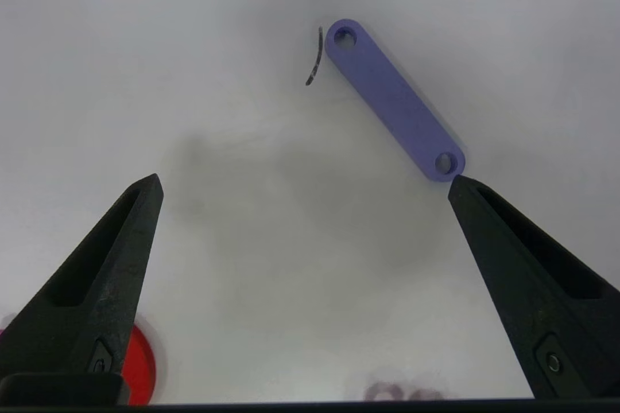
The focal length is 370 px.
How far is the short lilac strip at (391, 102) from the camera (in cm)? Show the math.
Physical span ~ 1.9 cm
Endpoints: (376, 115), (411, 87)
Span in the image = sqrt((411 - 376)**2 + (115 - 87)**2) = 45 px
Depth = focal length * physical span / span in the image = 370 * 1.9 / 45 = 15.6 cm
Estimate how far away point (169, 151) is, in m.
0.176
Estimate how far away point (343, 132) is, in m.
0.173
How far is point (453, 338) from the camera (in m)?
0.178
